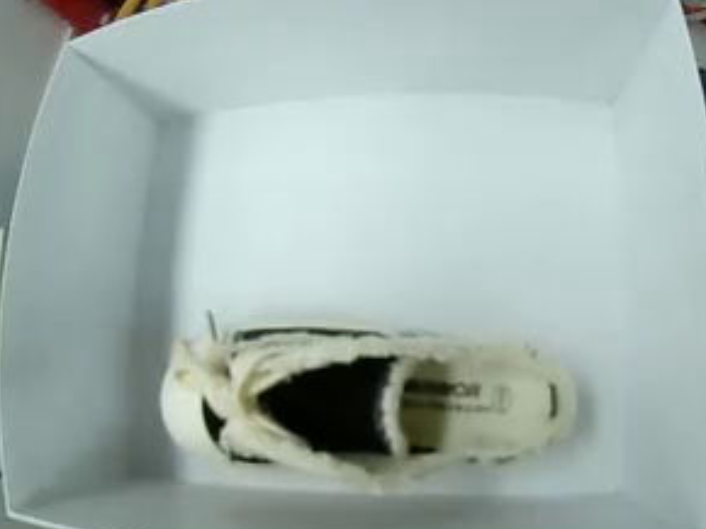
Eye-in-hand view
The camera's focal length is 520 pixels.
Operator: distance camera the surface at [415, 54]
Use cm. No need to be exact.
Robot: Estimated at 33cm.
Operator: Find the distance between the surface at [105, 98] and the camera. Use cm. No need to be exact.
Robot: Close to 34cm.
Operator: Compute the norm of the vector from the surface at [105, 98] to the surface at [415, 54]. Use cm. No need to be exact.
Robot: 22cm
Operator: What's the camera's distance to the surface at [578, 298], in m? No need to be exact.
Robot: Looks like 0.32m.
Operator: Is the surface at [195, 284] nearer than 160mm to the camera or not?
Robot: no
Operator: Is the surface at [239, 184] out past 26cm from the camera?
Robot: yes
